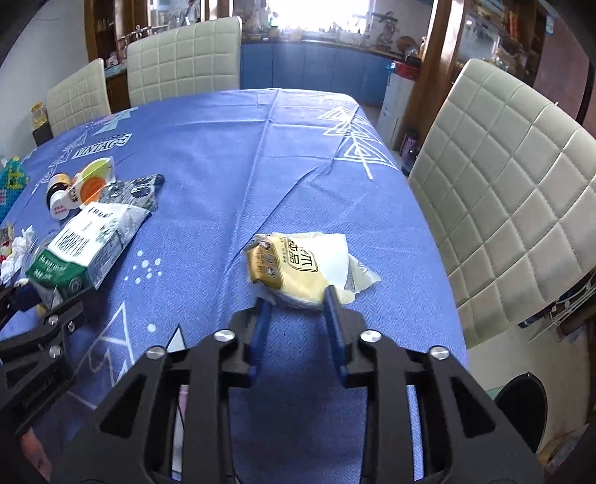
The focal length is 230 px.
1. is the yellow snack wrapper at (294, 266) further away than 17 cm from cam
no
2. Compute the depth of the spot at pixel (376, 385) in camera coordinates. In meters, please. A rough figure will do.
About 0.05 m.
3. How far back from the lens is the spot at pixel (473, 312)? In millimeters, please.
Maybe 257 mm.
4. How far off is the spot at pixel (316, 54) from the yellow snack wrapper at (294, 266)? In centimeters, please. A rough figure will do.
Just about 297 cm.
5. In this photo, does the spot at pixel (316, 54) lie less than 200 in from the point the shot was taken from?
yes
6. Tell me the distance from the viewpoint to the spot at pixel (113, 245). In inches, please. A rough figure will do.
I'd say 6 in.
